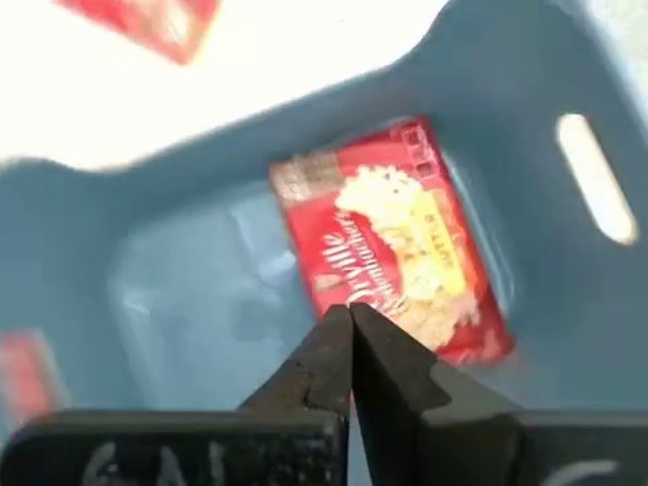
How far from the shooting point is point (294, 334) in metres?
0.273

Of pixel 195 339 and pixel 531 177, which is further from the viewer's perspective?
pixel 195 339

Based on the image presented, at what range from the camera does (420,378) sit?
0.221 ft

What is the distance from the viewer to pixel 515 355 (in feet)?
0.834

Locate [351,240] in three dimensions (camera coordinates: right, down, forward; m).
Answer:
(0.016, -0.001, 0.262)

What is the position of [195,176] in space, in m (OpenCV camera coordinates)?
(-0.075, -0.039, 0.249)

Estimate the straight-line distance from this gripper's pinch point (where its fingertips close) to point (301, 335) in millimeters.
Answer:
169

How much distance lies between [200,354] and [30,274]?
0.107 metres

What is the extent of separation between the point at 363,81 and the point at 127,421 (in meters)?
0.211

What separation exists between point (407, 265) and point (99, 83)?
0.764ft

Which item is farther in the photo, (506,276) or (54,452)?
(506,276)

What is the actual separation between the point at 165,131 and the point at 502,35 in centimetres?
20.3

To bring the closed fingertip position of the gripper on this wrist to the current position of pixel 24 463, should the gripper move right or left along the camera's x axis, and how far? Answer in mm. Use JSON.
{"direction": "left", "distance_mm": 30}

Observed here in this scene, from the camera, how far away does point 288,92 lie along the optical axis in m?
0.290

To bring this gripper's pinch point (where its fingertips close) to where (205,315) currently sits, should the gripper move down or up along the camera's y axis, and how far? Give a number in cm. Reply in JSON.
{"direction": "down", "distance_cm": 2.6}

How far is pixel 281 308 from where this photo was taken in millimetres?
274

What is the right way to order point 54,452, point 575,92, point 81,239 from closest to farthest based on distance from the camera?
1. point 54,452
2. point 575,92
3. point 81,239

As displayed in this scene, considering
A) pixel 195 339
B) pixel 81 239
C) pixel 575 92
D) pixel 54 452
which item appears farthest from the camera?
pixel 195 339

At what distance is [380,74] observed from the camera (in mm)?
218

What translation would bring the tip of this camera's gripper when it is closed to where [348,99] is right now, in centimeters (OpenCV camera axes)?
(0.8, -9.4, 12.0)

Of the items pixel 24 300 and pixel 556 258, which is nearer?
pixel 24 300

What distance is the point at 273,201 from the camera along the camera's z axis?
0.279 metres

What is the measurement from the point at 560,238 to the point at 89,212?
10.00 inches

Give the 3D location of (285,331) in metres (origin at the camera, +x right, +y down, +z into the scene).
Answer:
(-0.024, 0.055, 0.272)

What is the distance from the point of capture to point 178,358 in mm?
268

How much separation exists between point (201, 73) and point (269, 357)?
191 millimetres

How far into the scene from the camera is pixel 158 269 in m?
0.273
